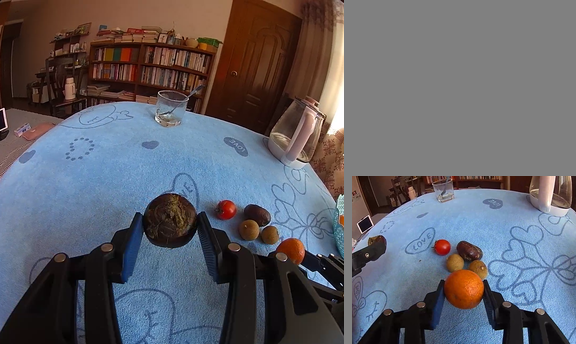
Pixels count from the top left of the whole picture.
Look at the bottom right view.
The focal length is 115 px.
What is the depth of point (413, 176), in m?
2.125
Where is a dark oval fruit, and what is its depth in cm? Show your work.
Pixel: (469, 250)
Edge pixels: (456, 246), (481, 258)
Apparent size = √((481 - 456)² + (258 - 246)²) = 28 px
True size ≈ 4.0 cm
Distance = focal length × true size / apparent size = 115 × 4.0 / 28 = 16.4 cm
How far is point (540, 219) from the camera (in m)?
0.230
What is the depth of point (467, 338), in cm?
10.3
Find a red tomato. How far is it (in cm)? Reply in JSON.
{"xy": [442, 247], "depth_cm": 18.6}
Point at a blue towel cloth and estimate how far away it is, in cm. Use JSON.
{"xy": [482, 221], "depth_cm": 24.7}
